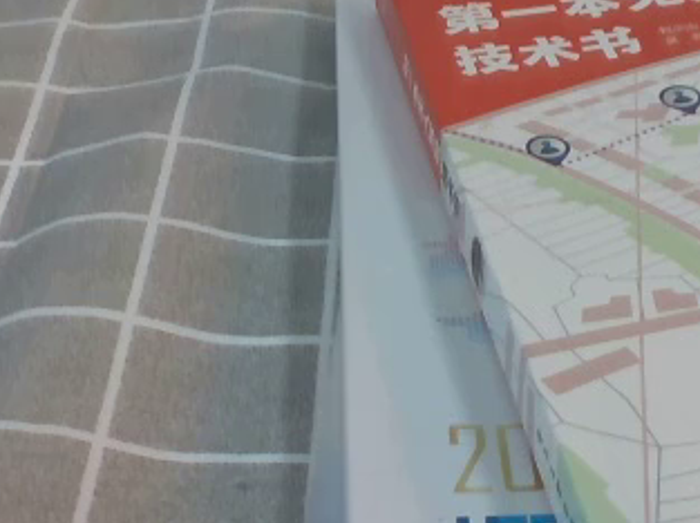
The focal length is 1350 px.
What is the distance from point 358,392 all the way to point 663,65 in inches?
5.18

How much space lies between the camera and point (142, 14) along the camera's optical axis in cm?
46.9

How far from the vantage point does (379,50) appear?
412mm

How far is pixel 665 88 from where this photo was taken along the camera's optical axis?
1.151ft

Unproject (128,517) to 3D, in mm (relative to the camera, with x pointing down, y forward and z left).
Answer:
(55, 288, 47)

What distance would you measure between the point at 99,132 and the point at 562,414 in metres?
0.199

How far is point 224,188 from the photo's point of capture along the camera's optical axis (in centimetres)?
38.2

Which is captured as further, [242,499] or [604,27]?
[604,27]

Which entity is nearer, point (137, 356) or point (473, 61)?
point (137, 356)

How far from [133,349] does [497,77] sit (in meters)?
0.121

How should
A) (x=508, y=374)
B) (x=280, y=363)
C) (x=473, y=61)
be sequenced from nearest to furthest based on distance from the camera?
(x=508, y=374)
(x=280, y=363)
(x=473, y=61)

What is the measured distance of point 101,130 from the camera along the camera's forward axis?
1.341 ft

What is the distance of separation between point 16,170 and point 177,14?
98mm

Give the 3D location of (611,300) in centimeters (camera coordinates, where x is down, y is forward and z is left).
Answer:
(0.8, 28.7, -5.5)

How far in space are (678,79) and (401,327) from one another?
10.6 cm

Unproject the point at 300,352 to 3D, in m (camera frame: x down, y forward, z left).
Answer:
(0.022, 0.330, 0.012)

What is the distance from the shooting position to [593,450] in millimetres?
253

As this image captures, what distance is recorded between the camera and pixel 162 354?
0.328m

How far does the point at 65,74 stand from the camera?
43.8 centimetres

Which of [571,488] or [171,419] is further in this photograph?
[171,419]

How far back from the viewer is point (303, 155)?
15.55 inches

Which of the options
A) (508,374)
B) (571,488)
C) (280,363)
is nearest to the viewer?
(571,488)
